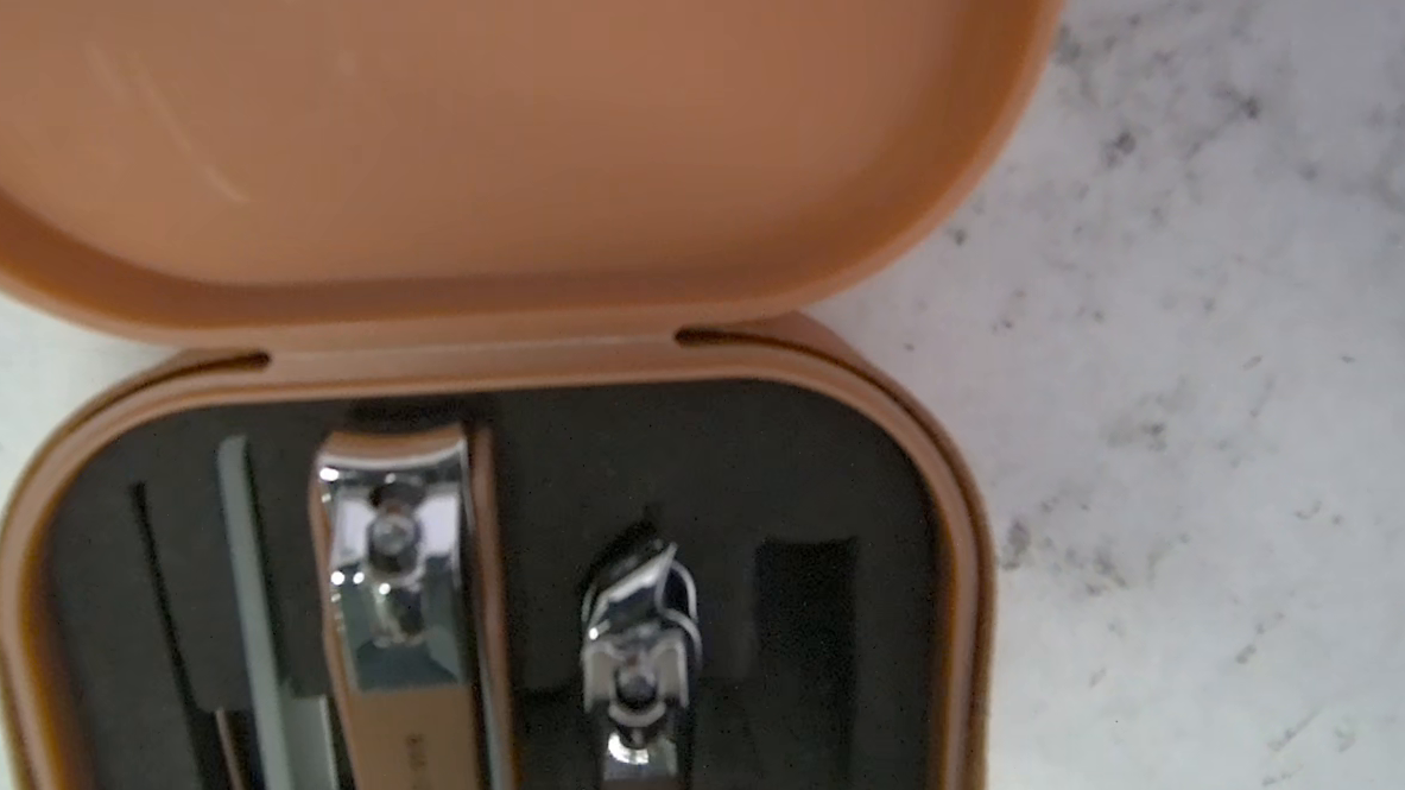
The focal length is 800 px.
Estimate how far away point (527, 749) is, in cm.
9.1
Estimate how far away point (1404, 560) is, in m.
0.112
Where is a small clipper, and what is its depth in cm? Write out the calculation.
Location: (405, 531)
Opposite edges: (343, 725), (510, 709)
Size in pixels = sqrt((510 - 343)**2 + (725 - 709)**2) = 168 px
Actual size ~ 1.8 cm
Depth = focal length * actual size / size in pixels = 800 * 1.8 / 168 = 8.6 cm
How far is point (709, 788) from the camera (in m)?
0.078
